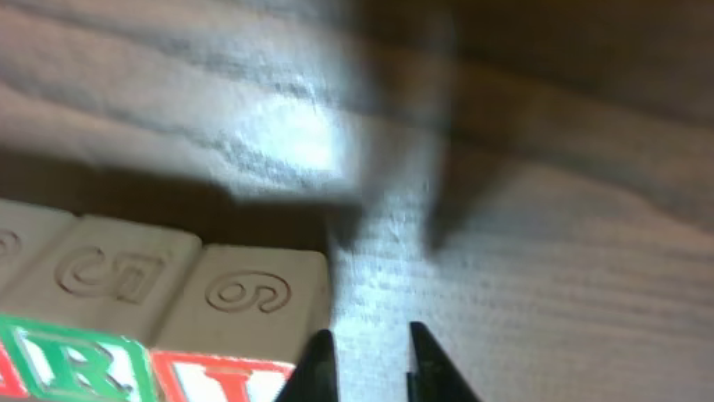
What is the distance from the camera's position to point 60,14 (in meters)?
0.079

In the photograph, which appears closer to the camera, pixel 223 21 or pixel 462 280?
pixel 223 21

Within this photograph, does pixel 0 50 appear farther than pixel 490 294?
No

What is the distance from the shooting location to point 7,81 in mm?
88

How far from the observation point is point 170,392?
0.299 feet

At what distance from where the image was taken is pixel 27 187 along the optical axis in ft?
0.342

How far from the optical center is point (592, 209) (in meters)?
0.091

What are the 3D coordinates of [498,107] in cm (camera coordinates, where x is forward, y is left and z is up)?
(8.1, -2.6, 1.7)

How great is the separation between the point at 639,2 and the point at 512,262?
5.6 cm

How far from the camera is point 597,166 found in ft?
0.280

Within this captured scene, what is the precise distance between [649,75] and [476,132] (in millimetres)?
29

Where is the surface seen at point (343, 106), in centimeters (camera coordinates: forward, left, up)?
(8.4, 0.3, 1.8)

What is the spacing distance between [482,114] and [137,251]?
0.078m

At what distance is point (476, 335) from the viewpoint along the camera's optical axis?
0.118 meters

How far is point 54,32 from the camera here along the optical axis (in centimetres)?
8.1

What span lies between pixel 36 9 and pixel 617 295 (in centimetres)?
13.2

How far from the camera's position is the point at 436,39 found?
0.075 m

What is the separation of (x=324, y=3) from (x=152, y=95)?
3.9cm

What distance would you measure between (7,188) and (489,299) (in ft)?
0.384

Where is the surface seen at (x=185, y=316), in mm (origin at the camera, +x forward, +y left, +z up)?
(90, 34, -23)

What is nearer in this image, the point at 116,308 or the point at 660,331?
the point at 116,308
